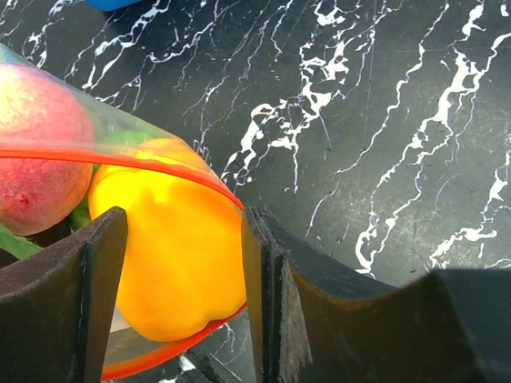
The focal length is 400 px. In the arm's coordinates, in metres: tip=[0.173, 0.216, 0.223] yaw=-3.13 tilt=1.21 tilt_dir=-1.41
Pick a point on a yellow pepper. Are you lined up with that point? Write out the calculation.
Yellow pepper: at (174, 256)
Spot straight below the gripper: (187, 215)
Offset right in the picture: about -0.009 m
Offset up in the picture: about -0.014 m
Picture right, in the arm's axes = (cos(yaw), sin(yaw)) = (cos(-3.13), sin(-3.13)) = (-1.000, -0.012)
Picture up, in the arm's axes = (-sin(yaw), cos(yaw)) = (0.012, -1.000)
Move = offset right * picture right + offset up * picture up = -0.009 * (-1.000, -0.012) + (-0.014) * (0.012, -1.000) = (0.009, 0.014) m
Goal = tip + move = (0.173, 0.216) + (0.009, 0.014) = (0.182, 0.230) m
Distance to move = sqrt(0.009^2 + 0.014^2) = 0.017 m
Lined up (within 0.02 m)? 0.017 < 0.02, so yes
